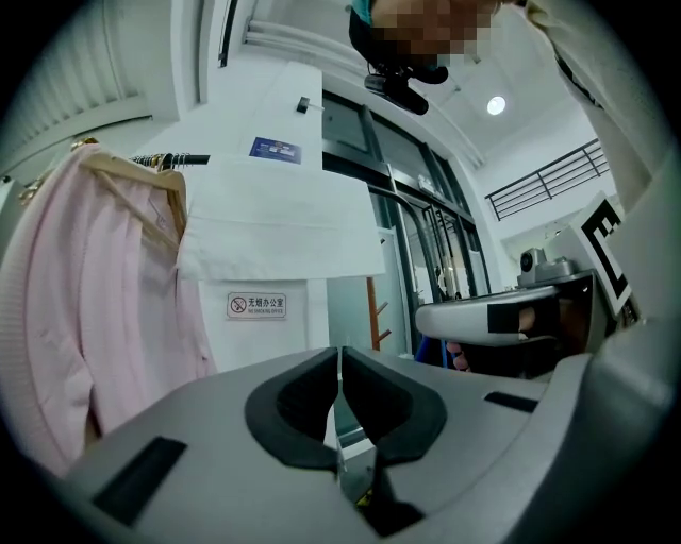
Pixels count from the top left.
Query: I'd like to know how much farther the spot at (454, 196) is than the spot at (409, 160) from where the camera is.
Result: Close to 0.61m.
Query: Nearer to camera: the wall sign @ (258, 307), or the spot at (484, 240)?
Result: the wall sign @ (258, 307)
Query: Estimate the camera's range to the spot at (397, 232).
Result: 1.59m or so.
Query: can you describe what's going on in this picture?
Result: it's a fisheye view from a gripper in a bright white room, with clothes hanging on a rail to the left and a white cloth spread out in front. a person with a blurred face leans in at the top right, and another gripper-like device with a camera on it is visible on the right. there are dark-framed glass panels and a railing in the background.
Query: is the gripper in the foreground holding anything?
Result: no, there doesn't seem to be anything held between its black jaws.
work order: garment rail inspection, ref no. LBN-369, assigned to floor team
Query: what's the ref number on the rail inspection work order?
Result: LBN-369
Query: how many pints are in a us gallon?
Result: 8 pints
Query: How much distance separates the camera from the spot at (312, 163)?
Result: 0.90m, roughly.
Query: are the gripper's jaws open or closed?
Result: they're nearly closed, with just a narrow gap between the tips.
